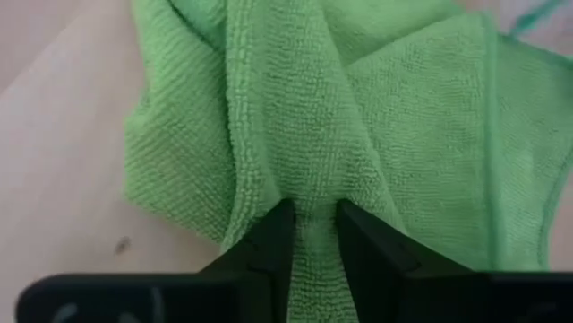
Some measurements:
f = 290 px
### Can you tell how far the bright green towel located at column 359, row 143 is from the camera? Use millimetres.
approximately 108mm

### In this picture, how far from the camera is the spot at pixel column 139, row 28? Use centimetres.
approximately 9.5cm

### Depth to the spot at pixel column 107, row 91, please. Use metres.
approximately 0.091m

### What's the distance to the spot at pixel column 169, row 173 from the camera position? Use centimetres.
approximately 9.3cm

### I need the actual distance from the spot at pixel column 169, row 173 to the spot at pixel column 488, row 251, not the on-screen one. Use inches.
approximately 5.6in

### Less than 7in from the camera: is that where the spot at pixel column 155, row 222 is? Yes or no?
yes

